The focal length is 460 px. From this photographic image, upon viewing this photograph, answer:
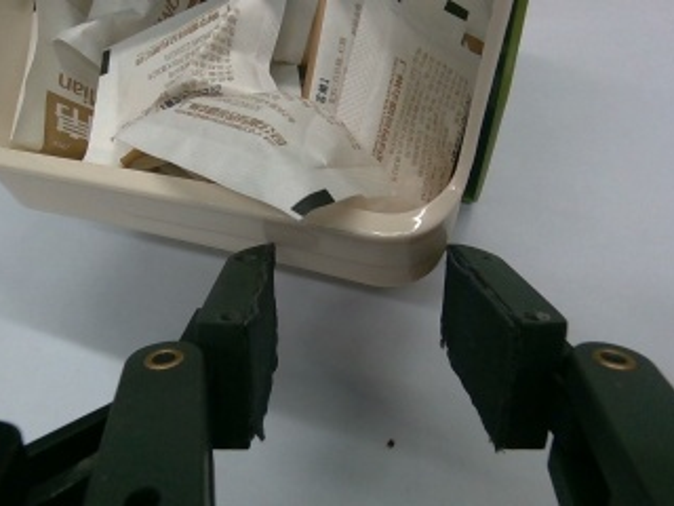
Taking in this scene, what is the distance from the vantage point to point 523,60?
230 mm

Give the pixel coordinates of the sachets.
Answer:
(247,117)

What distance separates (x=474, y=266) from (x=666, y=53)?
21.2 centimetres

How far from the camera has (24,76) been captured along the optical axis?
0.138m

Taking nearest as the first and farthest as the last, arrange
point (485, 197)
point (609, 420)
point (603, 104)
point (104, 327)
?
1. point (609, 420)
2. point (104, 327)
3. point (485, 197)
4. point (603, 104)

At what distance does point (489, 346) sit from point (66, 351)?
0.138m

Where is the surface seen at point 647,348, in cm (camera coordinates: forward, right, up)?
(13.5, 9.0, -2.8)

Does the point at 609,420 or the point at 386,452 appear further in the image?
the point at 386,452

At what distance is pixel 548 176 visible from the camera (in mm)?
180

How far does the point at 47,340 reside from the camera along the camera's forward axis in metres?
0.153

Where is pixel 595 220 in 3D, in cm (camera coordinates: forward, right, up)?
(16.5, 9.2, 1.2)

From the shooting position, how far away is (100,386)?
14.1cm

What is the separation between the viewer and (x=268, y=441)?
0.127m

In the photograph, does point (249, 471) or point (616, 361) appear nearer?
point (616, 361)

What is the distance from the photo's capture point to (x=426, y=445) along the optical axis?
0.403ft

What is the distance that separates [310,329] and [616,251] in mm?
106

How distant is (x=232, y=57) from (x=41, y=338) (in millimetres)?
118

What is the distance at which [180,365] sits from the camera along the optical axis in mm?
65
